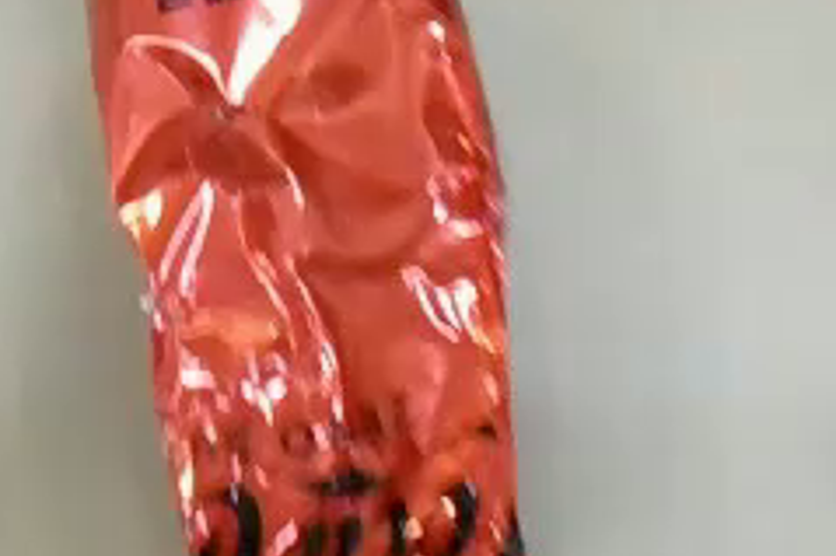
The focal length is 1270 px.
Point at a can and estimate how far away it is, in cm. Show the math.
Position in the image: (327, 396)
Opposite edges: (152, 380), (505, 310)
Apparent span = √((505 − 152)² + (380 − 310)²) = 360 px
Real span ≈ 5.0 cm
Depth = focal length × real span / apparent span = 1270 × 5.0 / 360 = 17.6 cm
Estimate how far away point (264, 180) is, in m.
0.166
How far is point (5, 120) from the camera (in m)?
0.209
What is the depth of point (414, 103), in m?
0.167
